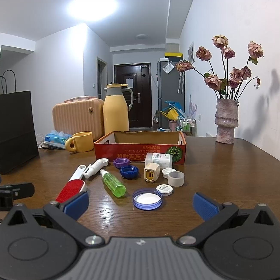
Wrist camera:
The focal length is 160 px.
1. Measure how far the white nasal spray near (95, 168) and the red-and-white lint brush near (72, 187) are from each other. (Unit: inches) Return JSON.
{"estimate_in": 5.3}
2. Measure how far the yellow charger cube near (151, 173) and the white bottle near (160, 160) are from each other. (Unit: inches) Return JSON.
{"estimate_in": 2.7}
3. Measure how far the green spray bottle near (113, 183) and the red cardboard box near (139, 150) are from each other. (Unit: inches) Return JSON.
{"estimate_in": 7.7}
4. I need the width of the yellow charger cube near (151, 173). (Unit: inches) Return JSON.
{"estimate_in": 1.7}
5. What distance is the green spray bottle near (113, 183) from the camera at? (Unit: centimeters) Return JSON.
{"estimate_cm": 38.4}
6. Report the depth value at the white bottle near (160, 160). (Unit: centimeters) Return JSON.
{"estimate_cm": 48.7}
